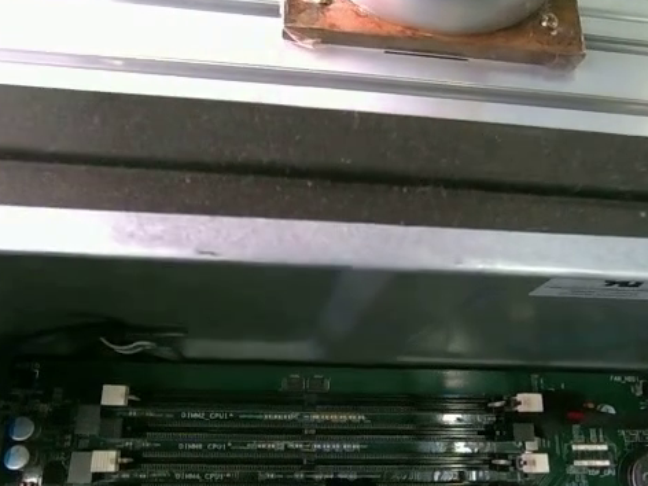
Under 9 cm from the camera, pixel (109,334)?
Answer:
No
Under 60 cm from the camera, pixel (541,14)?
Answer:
Yes
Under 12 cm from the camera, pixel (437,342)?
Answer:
No
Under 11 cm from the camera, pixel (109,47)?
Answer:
No
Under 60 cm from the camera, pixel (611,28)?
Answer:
Yes
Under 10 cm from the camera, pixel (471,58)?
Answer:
No
